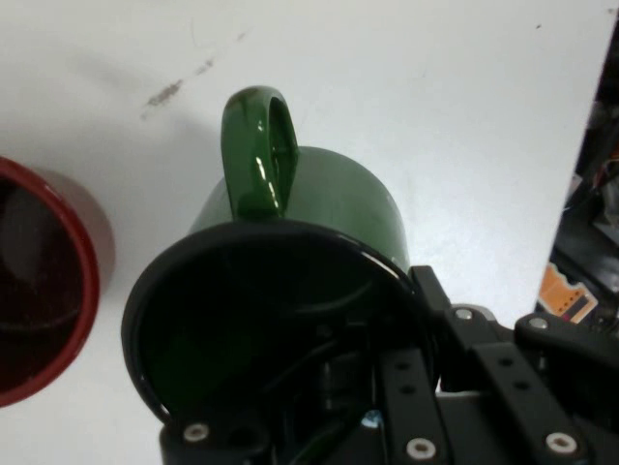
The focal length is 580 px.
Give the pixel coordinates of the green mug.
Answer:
(320, 203)

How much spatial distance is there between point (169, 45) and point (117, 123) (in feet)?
0.166

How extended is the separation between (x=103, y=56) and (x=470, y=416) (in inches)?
10.75

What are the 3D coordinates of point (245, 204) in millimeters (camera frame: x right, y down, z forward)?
(-16, -7, 142)

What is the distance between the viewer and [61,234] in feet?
1.037

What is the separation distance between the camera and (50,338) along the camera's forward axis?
0.300 metres

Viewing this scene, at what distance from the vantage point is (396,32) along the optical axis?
13.39 inches

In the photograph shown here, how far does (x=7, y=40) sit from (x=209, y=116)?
10.8cm

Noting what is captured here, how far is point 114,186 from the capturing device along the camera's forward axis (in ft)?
1.045

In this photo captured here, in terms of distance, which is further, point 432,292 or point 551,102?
point 551,102

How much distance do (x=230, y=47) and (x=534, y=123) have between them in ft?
0.620

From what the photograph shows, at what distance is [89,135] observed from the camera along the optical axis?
31.3cm

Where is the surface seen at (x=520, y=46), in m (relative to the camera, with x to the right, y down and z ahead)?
(0.127, -0.111, 0.356)

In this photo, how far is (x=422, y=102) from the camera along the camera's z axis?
348mm

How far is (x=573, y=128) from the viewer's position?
0.368 m

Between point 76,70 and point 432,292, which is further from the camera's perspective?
point 76,70

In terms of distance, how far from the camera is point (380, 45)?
1.113ft

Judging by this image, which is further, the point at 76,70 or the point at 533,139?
the point at 533,139
